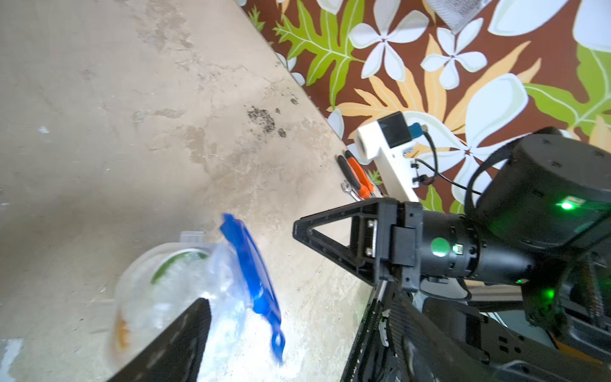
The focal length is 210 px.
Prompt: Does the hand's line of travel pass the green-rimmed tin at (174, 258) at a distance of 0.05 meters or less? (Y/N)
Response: N

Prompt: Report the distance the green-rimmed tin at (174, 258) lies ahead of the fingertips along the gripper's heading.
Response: 3.8 centimeters

